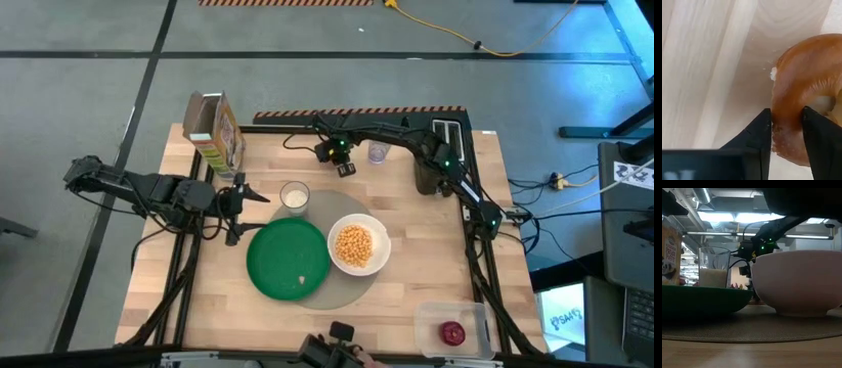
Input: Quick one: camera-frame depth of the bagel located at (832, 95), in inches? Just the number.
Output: 4.0
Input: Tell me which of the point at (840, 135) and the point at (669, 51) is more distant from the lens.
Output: point at (669, 51)
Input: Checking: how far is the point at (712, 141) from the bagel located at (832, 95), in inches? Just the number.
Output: 3.6
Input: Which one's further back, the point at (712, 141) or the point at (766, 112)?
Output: point at (712, 141)
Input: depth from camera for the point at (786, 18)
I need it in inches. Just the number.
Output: 4.2
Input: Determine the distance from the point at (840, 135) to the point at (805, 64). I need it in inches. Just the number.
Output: 1.9
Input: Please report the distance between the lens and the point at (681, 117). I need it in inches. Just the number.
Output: 4.5
